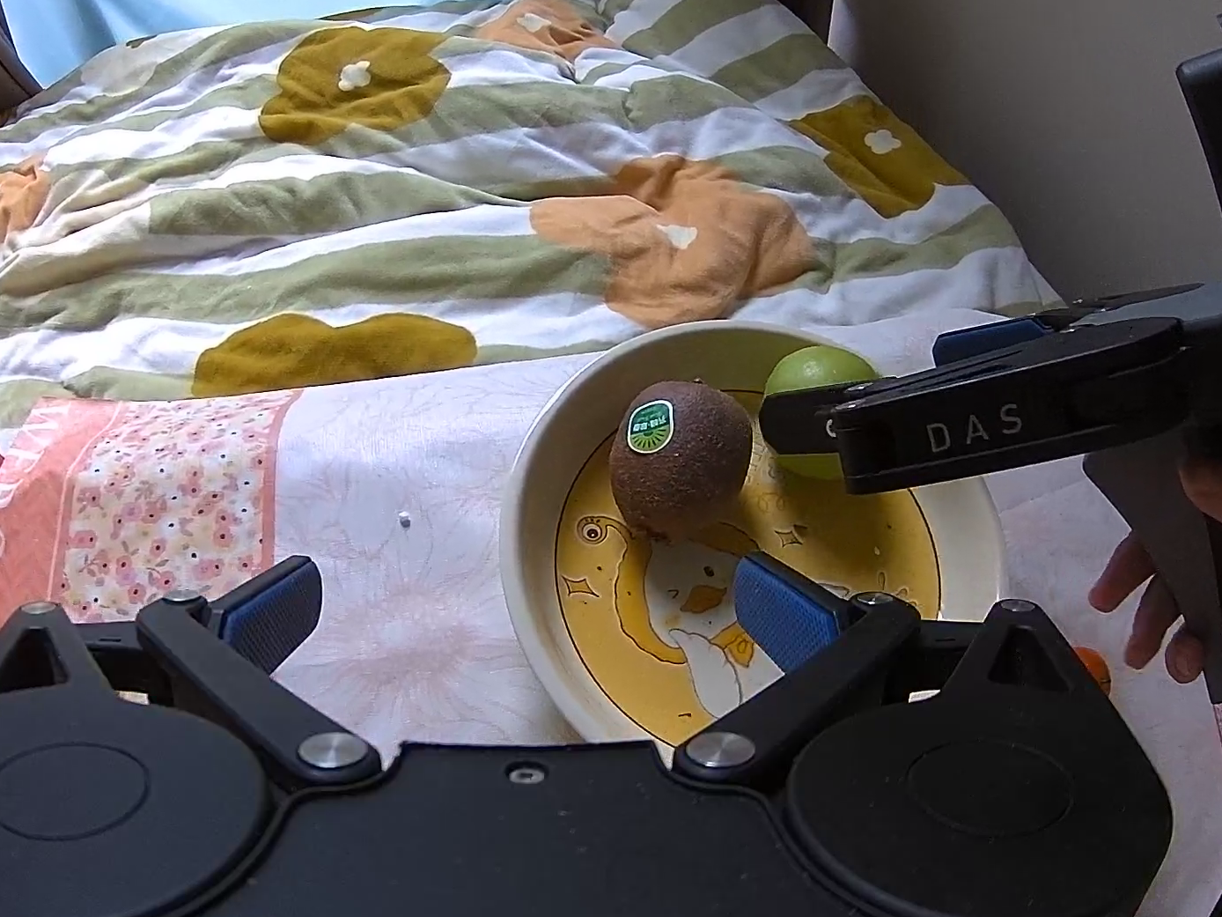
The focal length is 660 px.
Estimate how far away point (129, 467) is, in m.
0.266
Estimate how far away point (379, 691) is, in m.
0.215
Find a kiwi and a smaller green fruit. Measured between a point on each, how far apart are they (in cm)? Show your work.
Kiwi: pixel (680, 451), depth: about 21.9 cm
Smaller green fruit: pixel (808, 367), depth: about 23.2 cm
Offset across the image: about 6.2 cm
Depth offset = 23.2 - 21.9 = 1.3 cm
Total distance = sqrt(offset across the image^2 + depth offset^2) = sqrt(6.2^2 + 1.3^2) = 6.3 cm
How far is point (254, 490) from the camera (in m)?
0.262
